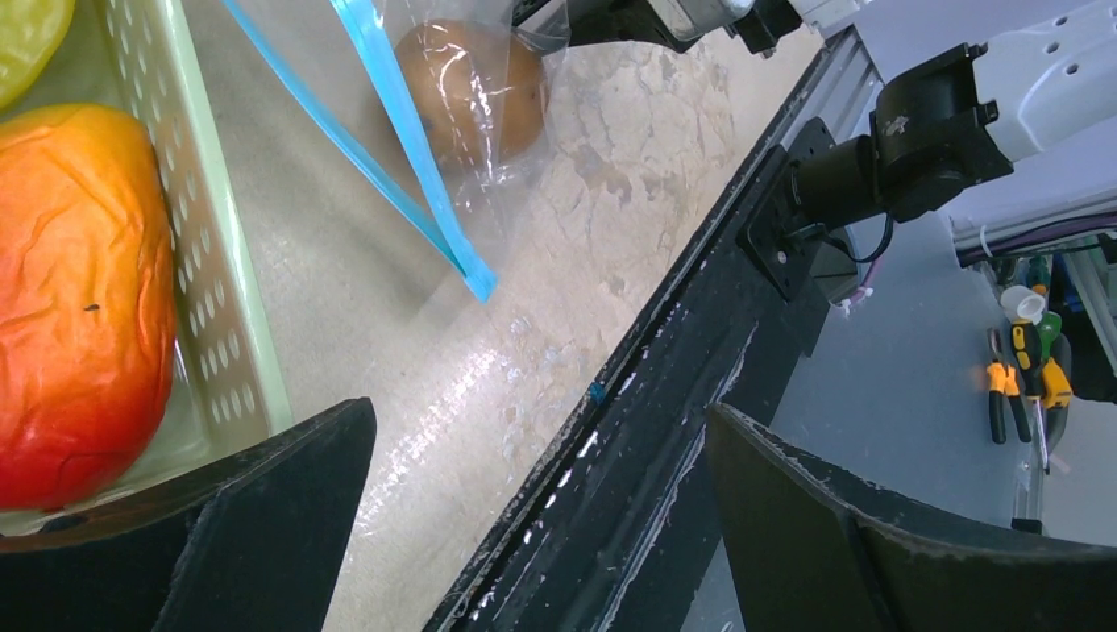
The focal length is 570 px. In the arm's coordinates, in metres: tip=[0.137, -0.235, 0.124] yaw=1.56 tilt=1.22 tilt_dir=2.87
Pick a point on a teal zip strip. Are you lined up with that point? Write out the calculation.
Teal zip strip: pixel (455, 246)
Going straight down, the gripper lands at: (386, 440)
Offset right in the picture ~ 0.009 m
Offset up in the picture ~ 0.077 m
Picture right, in the arm's axes = (cos(yaw), sin(yaw)) = (cos(1.56), sin(1.56)) = (0.011, 1.000)
Picture up, in the arm's axes = (-sin(yaw), cos(yaw)) = (-1.000, 0.011)
Move = offset right * picture right + offset up * picture up = 0.009 * (0.011, 1.000) + 0.077 * (-1.000, 0.011) = (-0.077, 0.010) m
New position = tip + move = (0.137, -0.235) + (-0.077, 0.010) = (0.060, -0.225) m
Length of the move = sqrt((-0.077)**2 + 0.010**2) = 0.078 m
Lined up (within 0.02 m)? 0.078 >= 0.02, so no
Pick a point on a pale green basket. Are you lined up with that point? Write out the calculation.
Pale green basket: pixel (121, 66)
Going straight down, the gripper lands at: (386, 440)
Offset right in the picture ~ -0.111 m
Offset up in the picture ~ 0.116 m
Picture right, in the arm's axes = (cos(yaw), sin(yaw)) = (cos(1.56), sin(1.56)) = (0.011, 1.000)
Picture up, in the arm's axes = (-sin(yaw), cos(yaw)) = (-1.000, 0.011)
Move = offset right * picture right + offset up * picture up = -0.111 * (0.011, 1.000) + 0.116 * (-1.000, 0.011) = (-0.117, -0.110) m
New position = tip + move = (0.137, -0.235) + (-0.117, -0.110) = (0.020, -0.345) m
Length of the move = sqrt((-0.117)**2 + (-0.110)**2) = 0.161 m
Lined up (within 0.02 m)? 0.161 >= 0.02, so no
